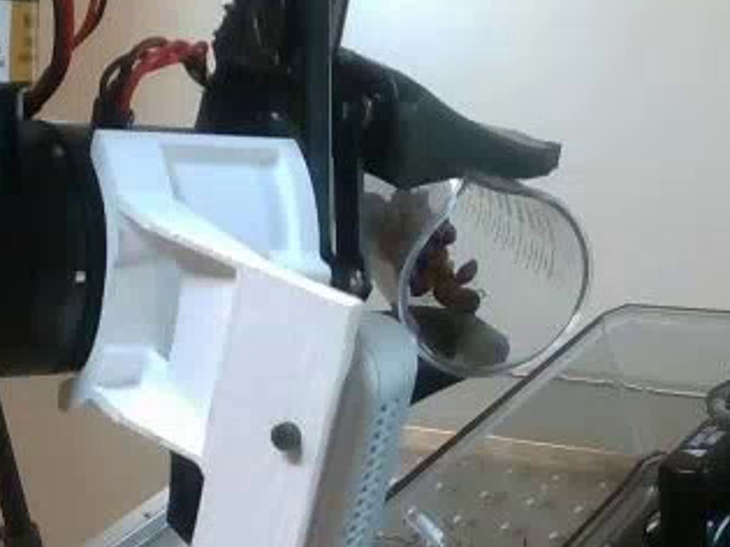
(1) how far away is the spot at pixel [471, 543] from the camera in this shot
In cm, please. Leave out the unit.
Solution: 38.2
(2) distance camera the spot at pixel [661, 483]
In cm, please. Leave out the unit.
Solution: 38.2
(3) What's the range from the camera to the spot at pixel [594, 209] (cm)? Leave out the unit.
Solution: 126.9
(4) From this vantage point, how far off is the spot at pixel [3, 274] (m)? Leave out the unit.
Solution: 0.300
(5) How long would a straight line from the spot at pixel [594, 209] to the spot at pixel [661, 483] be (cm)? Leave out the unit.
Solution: 90.2
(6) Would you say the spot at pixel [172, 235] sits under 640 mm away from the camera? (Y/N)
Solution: Y
